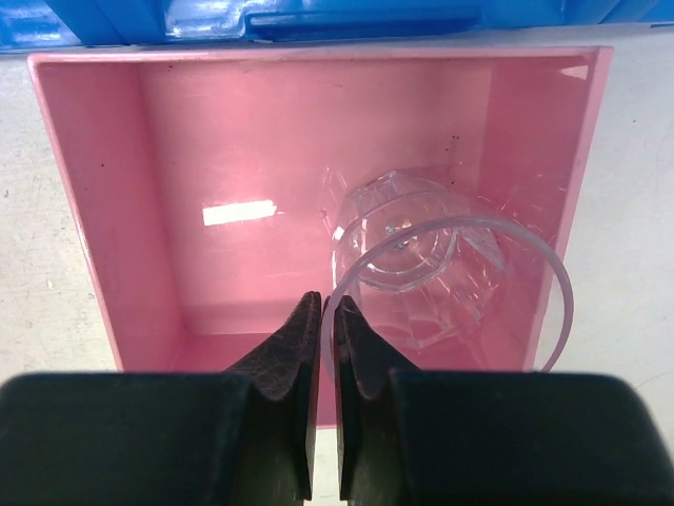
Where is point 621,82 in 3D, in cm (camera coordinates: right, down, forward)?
(13.5, -7.9, 19.2)

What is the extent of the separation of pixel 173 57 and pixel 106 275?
0.263 feet

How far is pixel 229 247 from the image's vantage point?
216 mm

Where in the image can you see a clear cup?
[405, 265]

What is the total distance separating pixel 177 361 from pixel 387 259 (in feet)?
0.404

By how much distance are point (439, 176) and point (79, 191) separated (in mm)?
154

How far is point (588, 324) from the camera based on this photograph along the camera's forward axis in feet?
0.826

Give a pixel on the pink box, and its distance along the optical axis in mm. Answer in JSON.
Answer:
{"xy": [212, 158], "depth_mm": 196}

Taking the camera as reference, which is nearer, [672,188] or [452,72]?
[452,72]

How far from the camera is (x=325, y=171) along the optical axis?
20.2cm

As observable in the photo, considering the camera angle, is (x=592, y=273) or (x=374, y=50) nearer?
(x=374, y=50)

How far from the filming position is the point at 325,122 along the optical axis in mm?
192

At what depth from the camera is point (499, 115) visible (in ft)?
0.596

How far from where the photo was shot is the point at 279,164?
0.655 feet

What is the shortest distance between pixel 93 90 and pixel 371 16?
9.7cm

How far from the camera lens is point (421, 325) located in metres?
0.230

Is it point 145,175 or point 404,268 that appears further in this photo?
point 404,268

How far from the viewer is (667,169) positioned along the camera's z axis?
0.211m

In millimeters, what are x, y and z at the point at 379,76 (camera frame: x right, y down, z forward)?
(20, -78, 185)
